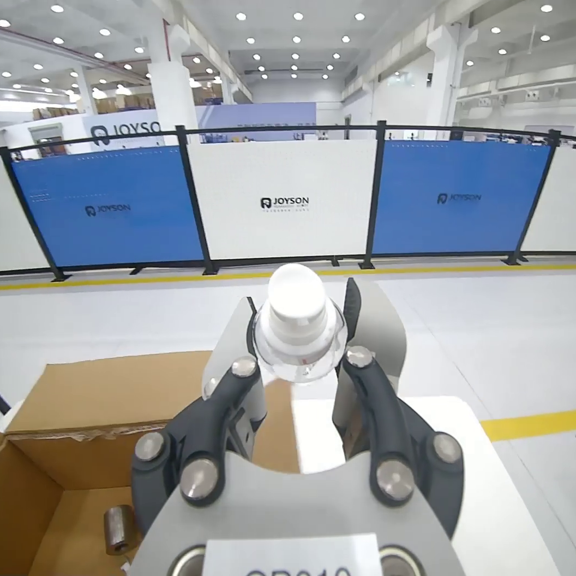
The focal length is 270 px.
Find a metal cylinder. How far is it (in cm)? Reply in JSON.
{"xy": [117, 528], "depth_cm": 33.3}
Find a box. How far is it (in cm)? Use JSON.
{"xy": [76, 393], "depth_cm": 36.1}
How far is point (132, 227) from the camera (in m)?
2.279
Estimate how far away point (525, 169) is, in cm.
217.7
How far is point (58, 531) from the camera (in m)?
0.341
